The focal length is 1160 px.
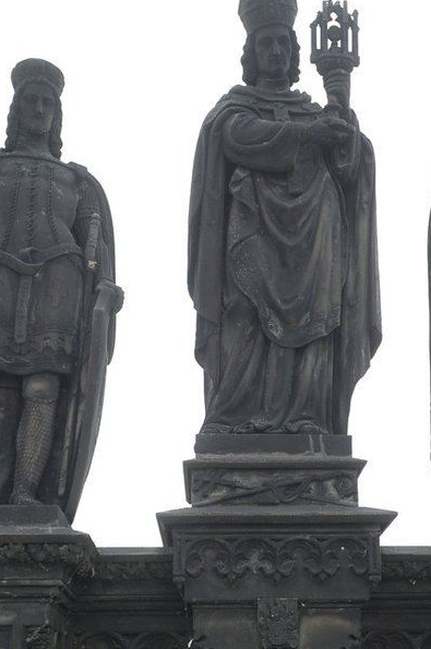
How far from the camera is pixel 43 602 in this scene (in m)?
6.79

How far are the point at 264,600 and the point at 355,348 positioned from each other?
6.77 feet

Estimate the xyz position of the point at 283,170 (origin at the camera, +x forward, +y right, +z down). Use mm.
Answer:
(8448, 482, -1067)

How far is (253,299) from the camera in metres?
8.16

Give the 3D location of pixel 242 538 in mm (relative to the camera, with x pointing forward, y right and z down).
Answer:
(7151, 168, 1332)

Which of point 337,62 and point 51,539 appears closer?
point 51,539

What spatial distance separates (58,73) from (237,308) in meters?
2.19

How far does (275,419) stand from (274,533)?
101cm

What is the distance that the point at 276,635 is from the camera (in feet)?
22.7

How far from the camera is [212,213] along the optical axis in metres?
8.48

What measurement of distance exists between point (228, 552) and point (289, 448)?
0.93 meters

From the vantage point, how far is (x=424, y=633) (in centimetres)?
741

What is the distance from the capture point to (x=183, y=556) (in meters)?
7.10

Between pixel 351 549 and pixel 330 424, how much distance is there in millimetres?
1209

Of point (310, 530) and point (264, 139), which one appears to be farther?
point (264, 139)

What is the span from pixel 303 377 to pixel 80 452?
1.62 m

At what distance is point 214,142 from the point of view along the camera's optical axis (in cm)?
860

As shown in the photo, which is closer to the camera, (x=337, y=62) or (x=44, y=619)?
(x=44, y=619)

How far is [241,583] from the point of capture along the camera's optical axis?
278 inches

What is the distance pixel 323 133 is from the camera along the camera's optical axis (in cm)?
836

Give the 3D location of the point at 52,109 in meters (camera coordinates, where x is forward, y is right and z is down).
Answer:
(8.74, -1.16, -1.51)
